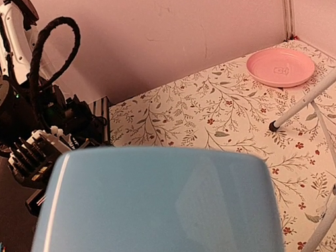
What depth would a depth sensor at the camera report for the point at (x=305, y=47)? Round it. ~63 cm
Which is further into the scene, the point at (x=280, y=145) or the point at (x=269, y=42)? the point at (x=269, y=42)
Estimate the real-world distance between the point at (x=3, y=165) and the point at (x=189, y=11). Round it. ~83 cm
camera to the point at (x=231, y=34) distance pls
Round it. ~72 cm
How far back from the lens is the point at (x=189, y=11)? Round it. ~64 cm
What's the distance between the point at (x=280, y=145) and the point at (x=269, y=42)? Round it. ~54 cm
